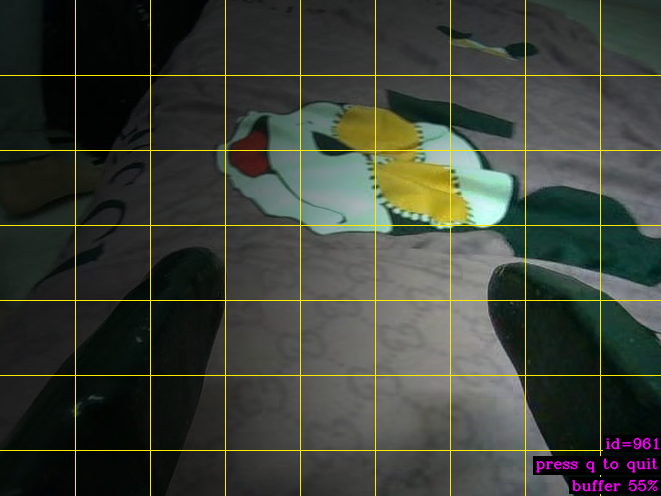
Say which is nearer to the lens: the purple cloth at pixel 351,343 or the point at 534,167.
The purple cloth at pixel 351,343.
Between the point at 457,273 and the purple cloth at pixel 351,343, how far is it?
Around 6.8 cm.
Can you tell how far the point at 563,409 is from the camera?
Around 7.3 cm.
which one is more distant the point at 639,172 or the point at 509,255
The point at 639,172.
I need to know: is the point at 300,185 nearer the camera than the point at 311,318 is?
No.
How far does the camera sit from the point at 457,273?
Around 19.5 cm.
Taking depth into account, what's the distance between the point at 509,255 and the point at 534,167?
Around 10.0 cm.
